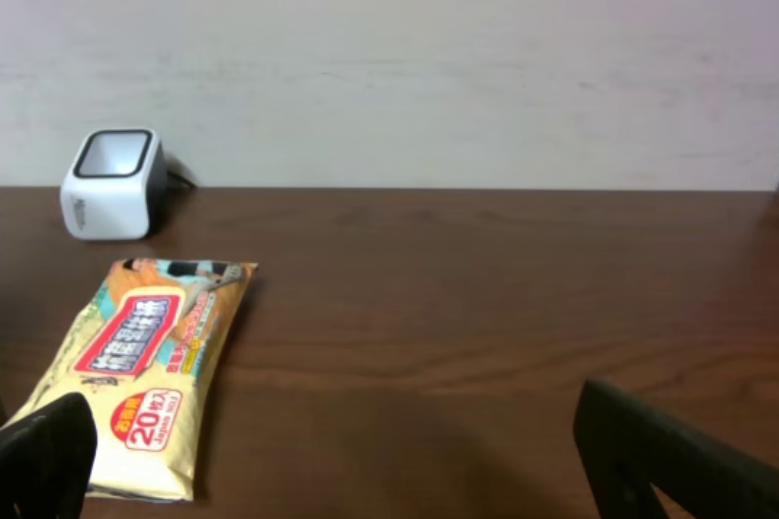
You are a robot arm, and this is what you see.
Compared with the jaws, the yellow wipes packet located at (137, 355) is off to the left.
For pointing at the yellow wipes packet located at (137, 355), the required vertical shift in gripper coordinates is down.
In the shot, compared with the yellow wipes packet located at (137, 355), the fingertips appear lower.
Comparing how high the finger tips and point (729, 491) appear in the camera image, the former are higher.
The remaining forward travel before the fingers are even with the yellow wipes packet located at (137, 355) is 17 centimeters.
